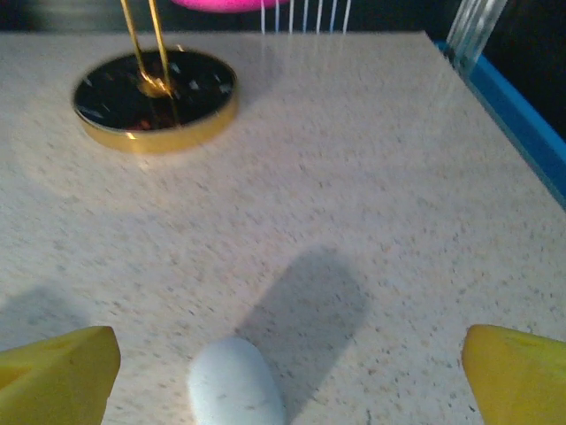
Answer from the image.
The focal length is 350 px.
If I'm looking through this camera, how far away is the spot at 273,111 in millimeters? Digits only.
350

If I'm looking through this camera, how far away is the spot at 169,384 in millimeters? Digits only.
189

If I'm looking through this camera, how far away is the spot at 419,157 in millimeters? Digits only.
316

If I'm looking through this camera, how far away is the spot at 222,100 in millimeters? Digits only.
321

